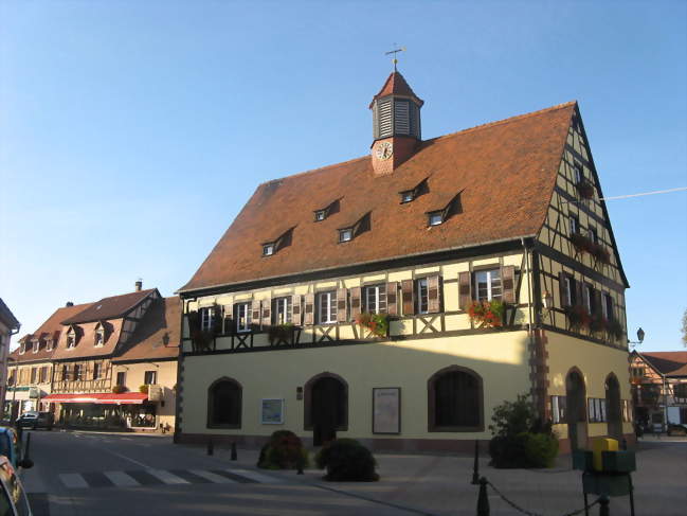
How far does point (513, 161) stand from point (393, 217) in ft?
15.8

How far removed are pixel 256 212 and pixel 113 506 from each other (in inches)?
933

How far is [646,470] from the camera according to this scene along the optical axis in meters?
18.4

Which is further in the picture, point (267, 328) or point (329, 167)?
point (329, 167)

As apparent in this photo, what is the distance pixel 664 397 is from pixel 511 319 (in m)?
53.5

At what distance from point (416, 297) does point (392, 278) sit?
3.87 feet

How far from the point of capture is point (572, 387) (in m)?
23.9

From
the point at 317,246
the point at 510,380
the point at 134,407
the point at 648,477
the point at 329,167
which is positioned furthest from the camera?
the point at 134,407

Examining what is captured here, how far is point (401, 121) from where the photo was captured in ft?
101

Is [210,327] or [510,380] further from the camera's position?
[210,327]

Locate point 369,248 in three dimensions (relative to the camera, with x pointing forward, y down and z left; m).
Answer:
(26.11, -0.35, -0.96)

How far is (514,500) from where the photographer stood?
12896 millimetres

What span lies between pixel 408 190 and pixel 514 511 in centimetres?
1710

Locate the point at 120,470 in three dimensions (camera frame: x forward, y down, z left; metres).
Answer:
(17.14, 5.05, 5.30)

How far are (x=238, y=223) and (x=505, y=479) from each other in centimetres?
2125

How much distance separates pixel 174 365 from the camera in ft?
136

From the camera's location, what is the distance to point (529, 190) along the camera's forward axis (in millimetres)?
23995

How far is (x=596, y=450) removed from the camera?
9.05m

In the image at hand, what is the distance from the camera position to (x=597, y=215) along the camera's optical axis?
28.5 meters

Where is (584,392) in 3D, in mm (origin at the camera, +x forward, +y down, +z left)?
(24525, 4569, -8203)

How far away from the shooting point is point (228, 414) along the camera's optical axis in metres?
29.5

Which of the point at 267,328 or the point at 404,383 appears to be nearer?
the point at 404,383

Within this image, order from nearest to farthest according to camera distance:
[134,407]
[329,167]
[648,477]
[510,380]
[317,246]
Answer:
[648,477] < [510,380] < [317,246] < [329,167] < [134,407]
